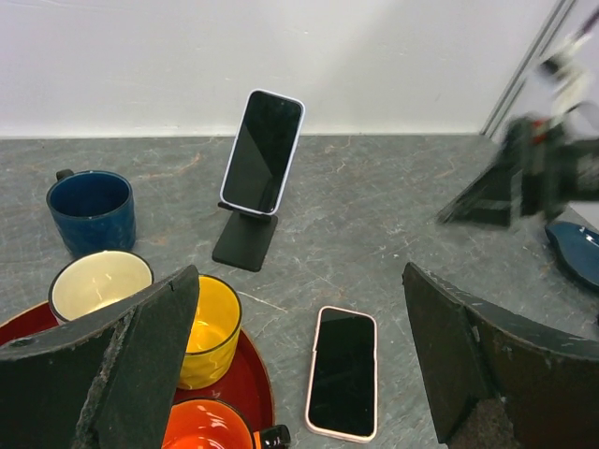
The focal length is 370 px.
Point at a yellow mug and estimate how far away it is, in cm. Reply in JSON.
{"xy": [217, 322], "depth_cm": 40.7}
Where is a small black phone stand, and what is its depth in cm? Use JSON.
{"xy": [244, 242], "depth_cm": 52.6}
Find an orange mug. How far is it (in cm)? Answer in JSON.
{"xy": [204, 423], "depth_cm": 31.0}
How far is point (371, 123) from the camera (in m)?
0.870
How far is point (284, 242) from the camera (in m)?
0.551
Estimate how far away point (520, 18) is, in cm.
80.8
